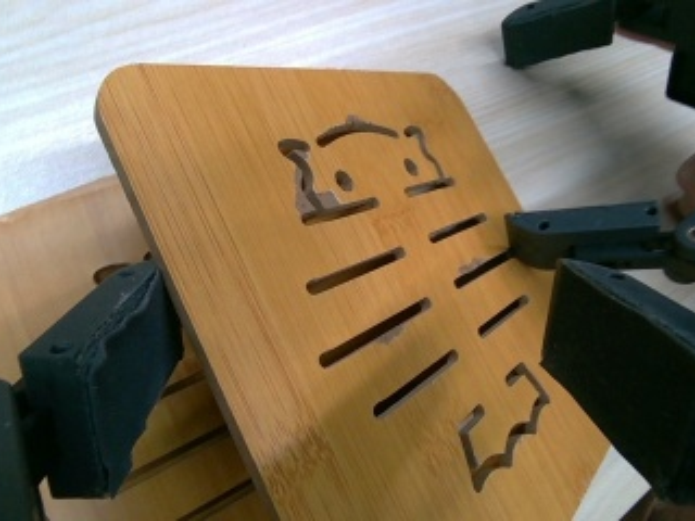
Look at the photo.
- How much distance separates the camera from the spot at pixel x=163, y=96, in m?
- 0.09 meters
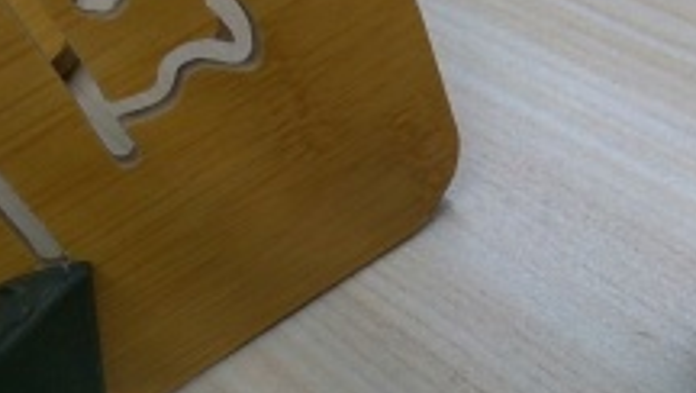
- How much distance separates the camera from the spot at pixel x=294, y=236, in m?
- 0.11 meters
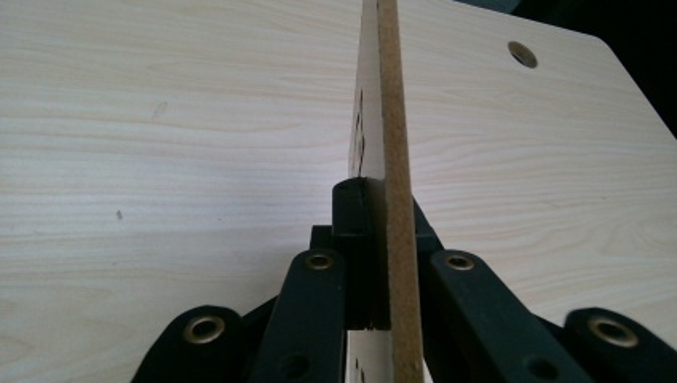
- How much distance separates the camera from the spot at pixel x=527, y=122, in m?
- 0.40 meters
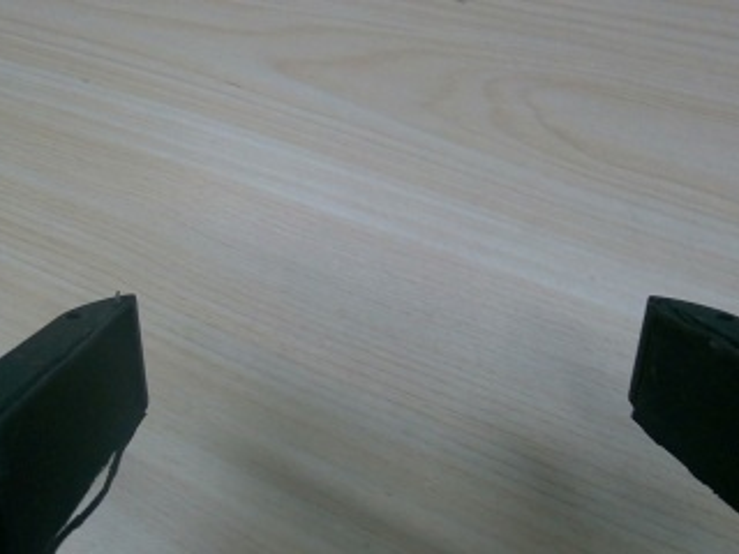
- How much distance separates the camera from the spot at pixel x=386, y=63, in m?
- 0.18 meters
